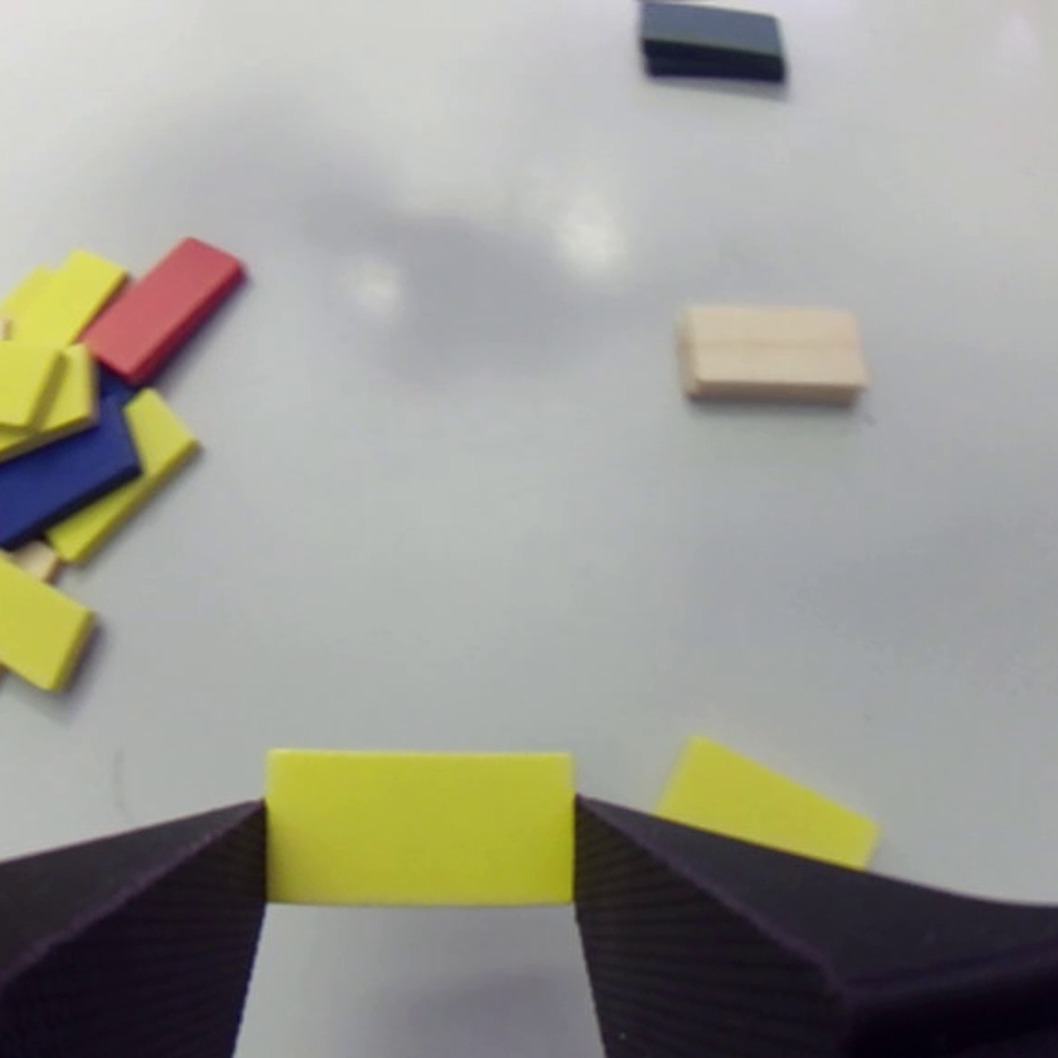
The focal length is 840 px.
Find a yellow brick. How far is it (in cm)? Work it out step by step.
Location: (405, 830)
Edge pixels: (419, 753), (419, 904)
Size in the image = 904 - 753 = 151 px
Real size ≈ 2.6 cm
Depth = focal length × real size / size in the image = 840 × 2.6 / 151 = 14.5 cm
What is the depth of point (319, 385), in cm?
18.8
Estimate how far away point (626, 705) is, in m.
0.160
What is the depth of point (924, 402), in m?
0.162
